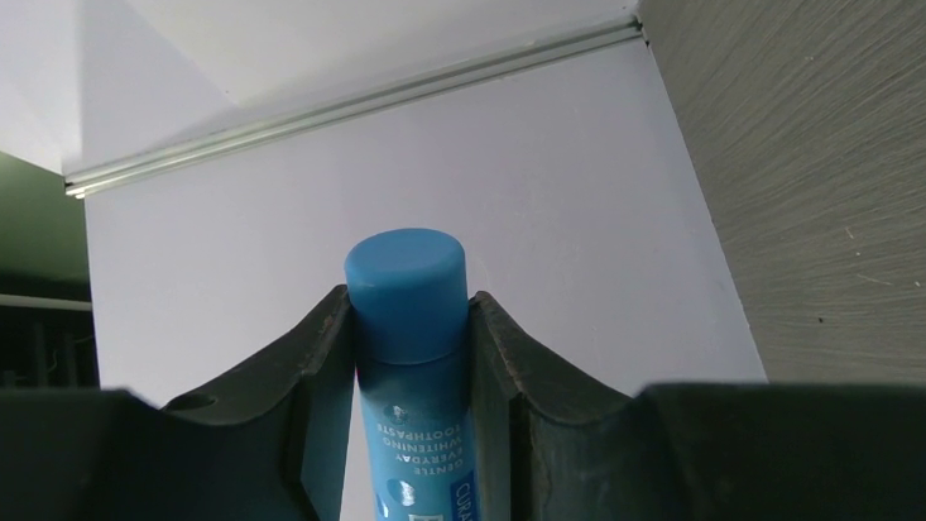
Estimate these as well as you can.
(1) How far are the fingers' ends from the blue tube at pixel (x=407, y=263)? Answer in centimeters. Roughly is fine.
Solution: Approximately 3 cm.
